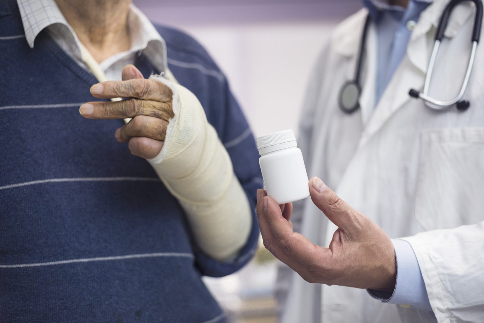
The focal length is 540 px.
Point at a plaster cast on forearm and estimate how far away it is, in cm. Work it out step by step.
Pixel: (203, 177)
Opposite edges: (158, 75), (231, 255)
Apparent span = sqrt((231 - 158)**2 + (255 - 75)**2) = 194 px
Real span ~ 23.8 cm
Distance from the camera = focal length * real span / apparent span = 540 * 23.8 / 194 = 66.2 cm
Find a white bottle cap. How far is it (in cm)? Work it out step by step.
Pixel: (276, 141)
Opposite edges: (257, 146), (295, 137)
Apparent span = sqrt((295 - 257)**2 + (146 - 137)**2) = 39 px
Real span ~ 4.0 cm
Distance from the camera = focal length * real span / apparent span = 540 * 4.0 / 39 = 55.4 cm
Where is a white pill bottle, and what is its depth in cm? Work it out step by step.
Pixel: (283, 167)
Opposite edges: (273, 133), (293, 201)
Apparent span = sqrt((293 - 273)**2 + (201 - 133)**2) = 71 px
Real span ~ 7.1 cm
Distance from the camera = focal length * real span / apparent span = 540 * 7.1 / 71 = 54.0 cm
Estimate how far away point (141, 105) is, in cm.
58.5
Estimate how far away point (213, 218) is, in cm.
72.0
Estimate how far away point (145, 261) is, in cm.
66.8
